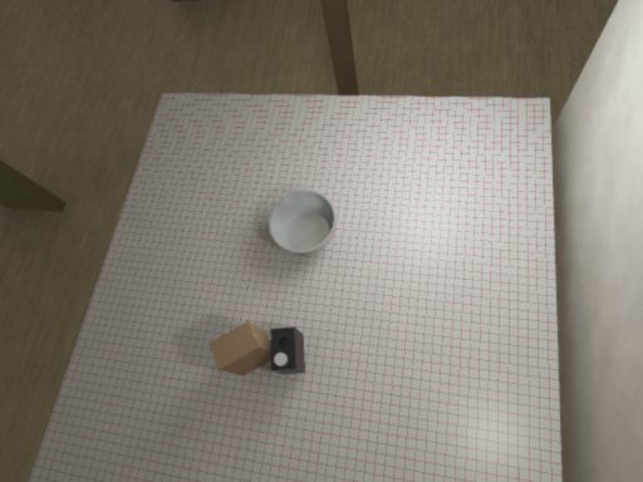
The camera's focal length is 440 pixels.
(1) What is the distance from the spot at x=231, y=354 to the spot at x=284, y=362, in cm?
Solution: 9.0 centimetres.
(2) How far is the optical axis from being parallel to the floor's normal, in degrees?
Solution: 24 deg.
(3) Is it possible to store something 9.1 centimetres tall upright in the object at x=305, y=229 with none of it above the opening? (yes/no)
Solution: No.
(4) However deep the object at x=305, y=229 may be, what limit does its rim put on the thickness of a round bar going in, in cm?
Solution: 12.8 centimetres.
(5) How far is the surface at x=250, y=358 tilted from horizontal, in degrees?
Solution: 89 deg.
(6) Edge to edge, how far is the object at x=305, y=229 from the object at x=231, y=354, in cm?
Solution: 15.6 centimetres.
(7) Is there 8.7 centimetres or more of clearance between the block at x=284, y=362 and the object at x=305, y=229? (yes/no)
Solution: Yes.
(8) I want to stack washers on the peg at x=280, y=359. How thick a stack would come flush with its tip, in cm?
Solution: 0.7 centimetres.
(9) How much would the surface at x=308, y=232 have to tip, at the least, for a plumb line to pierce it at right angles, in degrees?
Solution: 0 deg.
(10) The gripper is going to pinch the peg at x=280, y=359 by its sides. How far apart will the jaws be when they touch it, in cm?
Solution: 2.2 centimetres.
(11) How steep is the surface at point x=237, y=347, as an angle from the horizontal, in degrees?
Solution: 0 deg.
